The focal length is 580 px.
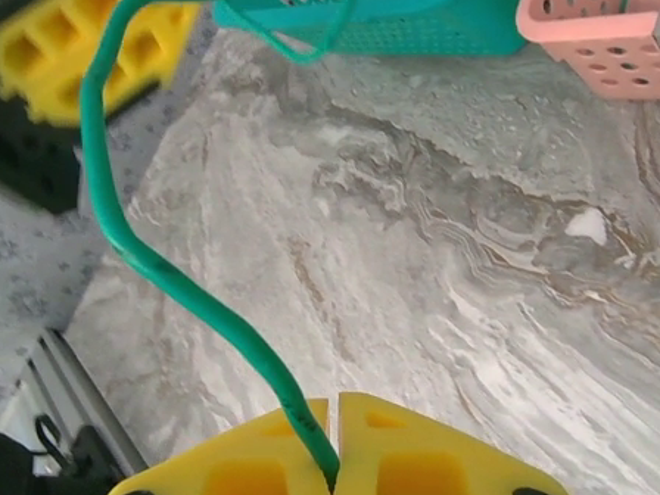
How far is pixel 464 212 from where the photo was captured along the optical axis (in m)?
0.349

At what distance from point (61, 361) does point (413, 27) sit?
1.790 feet

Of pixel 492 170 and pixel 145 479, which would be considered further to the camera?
pixel 492 170

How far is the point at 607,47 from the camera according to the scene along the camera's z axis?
0.828 ft

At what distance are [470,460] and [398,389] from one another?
0.276 metres

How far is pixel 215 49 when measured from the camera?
0.664m

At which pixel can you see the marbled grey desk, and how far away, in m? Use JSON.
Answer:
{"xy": [472, 296], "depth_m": 0.328}

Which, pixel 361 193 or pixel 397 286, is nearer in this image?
pixel 397 286

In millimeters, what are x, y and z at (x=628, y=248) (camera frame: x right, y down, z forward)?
(144, 0, 278)

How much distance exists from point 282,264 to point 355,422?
1.214 ft

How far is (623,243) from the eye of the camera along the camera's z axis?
0.280 metres

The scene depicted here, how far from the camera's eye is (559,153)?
1.047 ft

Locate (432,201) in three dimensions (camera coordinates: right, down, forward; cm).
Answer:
(6.6, -3.0, 36.9)

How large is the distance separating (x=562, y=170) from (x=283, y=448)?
0.282m

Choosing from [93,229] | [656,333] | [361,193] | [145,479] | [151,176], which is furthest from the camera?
[93,229]

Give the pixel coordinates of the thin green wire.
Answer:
(192, 308)

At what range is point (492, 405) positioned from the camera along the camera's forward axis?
0.981 ft

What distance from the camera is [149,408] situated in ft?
1.664

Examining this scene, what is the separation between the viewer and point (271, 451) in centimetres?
7.5
